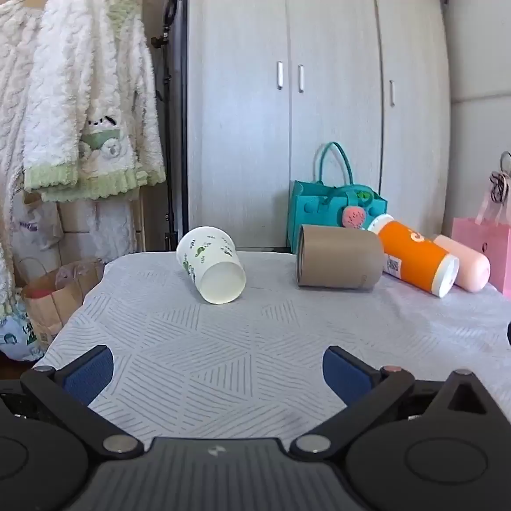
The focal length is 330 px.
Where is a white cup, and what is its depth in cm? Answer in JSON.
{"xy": [206, 255], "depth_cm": 34.5}
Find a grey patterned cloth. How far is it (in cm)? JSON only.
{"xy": [199, 368], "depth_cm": 25.1}
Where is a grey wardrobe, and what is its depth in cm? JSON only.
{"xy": [282, 78], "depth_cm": 91.0}
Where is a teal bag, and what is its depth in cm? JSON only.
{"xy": [316, 203], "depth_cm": 86.6}
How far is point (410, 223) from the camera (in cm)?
110.1
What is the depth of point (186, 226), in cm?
100.6
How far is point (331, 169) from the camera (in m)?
1.010
